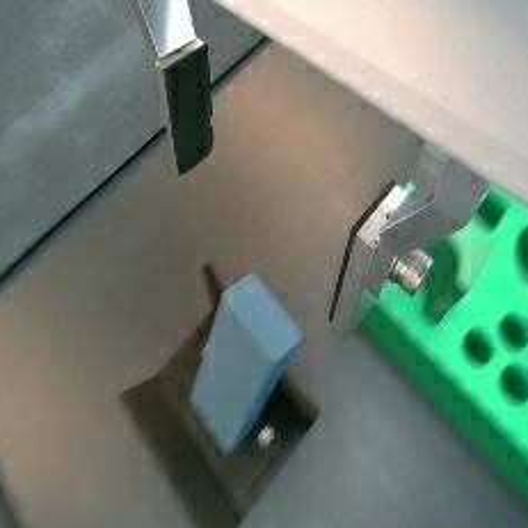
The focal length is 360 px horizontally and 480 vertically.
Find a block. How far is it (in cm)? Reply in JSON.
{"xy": [252, 339], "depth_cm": 22.4}
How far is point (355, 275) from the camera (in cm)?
12.1
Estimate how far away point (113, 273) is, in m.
0.363
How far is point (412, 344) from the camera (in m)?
0.286
